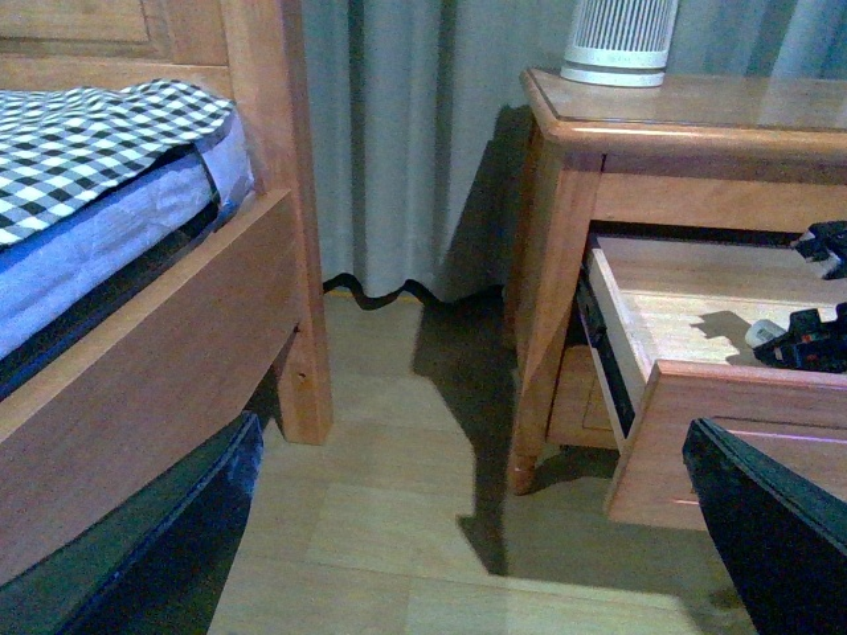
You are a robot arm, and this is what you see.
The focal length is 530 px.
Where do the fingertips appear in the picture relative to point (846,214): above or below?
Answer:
Below
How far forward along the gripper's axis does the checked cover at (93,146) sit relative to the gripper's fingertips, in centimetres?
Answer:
About 29.3 cm
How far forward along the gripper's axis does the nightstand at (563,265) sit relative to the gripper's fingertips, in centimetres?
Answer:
About 39.7 cm
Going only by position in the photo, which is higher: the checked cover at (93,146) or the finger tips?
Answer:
The checked cover at (93,146)
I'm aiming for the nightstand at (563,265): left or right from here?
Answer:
Right
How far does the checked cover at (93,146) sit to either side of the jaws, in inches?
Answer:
9.2 in left
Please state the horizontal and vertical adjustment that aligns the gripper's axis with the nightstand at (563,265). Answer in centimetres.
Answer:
12.8 cm right and 13.7 cm down
